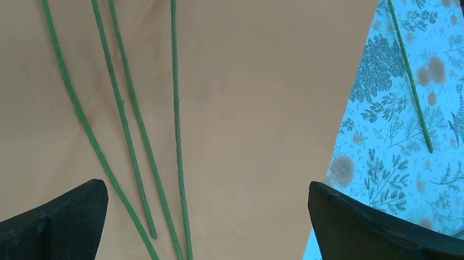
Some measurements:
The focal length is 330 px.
Aligning the TCP with the paper at column 273, row 113 requires a shift to the right.
The paper at column 273, row 113 has a depth from the camera of 38.2 cm.
